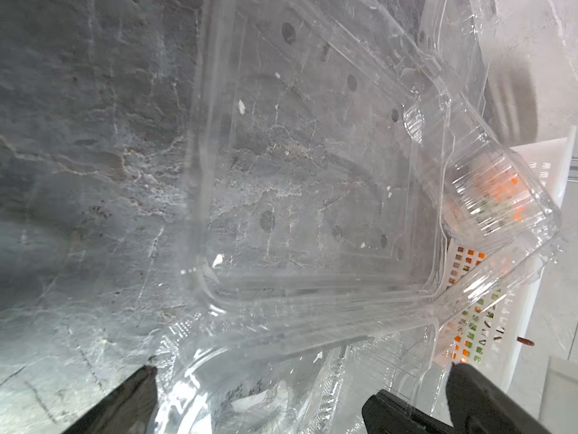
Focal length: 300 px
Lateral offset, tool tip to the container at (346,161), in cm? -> Right: 2.9cm
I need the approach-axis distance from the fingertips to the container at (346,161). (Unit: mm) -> 139mm
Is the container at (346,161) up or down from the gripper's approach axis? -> Up
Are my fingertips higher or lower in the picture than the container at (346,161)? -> Lower
